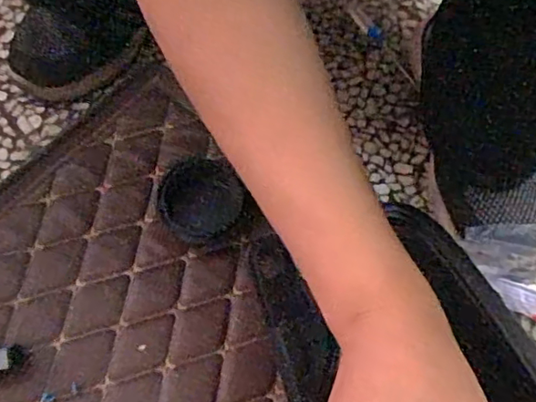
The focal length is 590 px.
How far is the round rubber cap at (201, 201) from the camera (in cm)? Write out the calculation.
Edge pixels: (156, 201), (247, 201)
Physical size ≈ 7.7 cm
Size in the image = 247 - 156 = 91 px
Distance = focal length · physical size / size in the image = 590 · 7.7 / 91 = 49.9 cm
